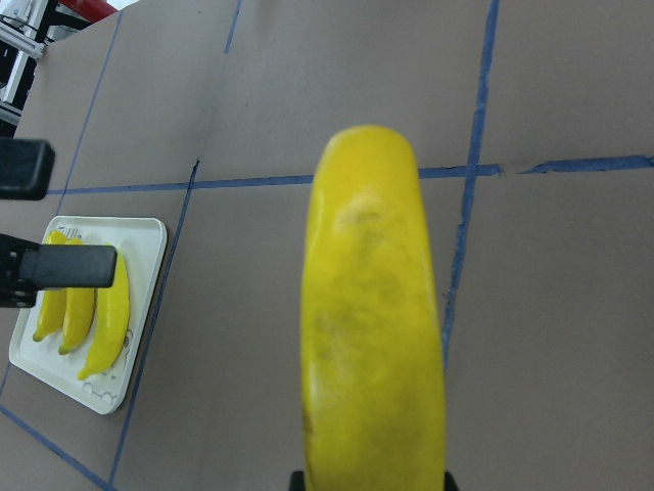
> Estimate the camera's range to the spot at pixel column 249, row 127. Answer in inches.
The spot at pixel column 249, row 127 sits about 24.0 inches away.
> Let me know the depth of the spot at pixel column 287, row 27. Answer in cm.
Roughly 61.9 centimetres from the viewpoint.
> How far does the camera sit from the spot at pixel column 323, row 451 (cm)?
The spot at pixel column 323, row 451 sits about 11.3 centimetres away.
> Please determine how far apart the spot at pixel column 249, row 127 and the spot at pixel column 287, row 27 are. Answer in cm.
Roughly 14.2 centimetres.
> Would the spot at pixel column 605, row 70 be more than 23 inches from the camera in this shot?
no
